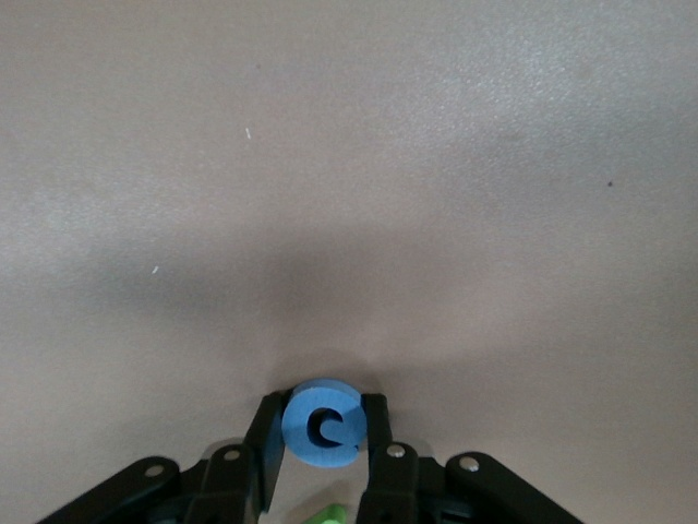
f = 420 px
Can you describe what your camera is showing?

Black gripper fingers hold a round blue piece with a curved cut-out above a plain greyish-beige surface, with a bit of something green at the bottom edge.

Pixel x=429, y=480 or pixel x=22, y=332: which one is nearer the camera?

Pixel x=429, y=480.

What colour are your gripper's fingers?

Black

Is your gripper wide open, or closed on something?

My gripper is closed on an object held between its fingers.

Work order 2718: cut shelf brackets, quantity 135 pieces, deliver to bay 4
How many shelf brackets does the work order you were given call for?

The work order calls for 135 pieces.

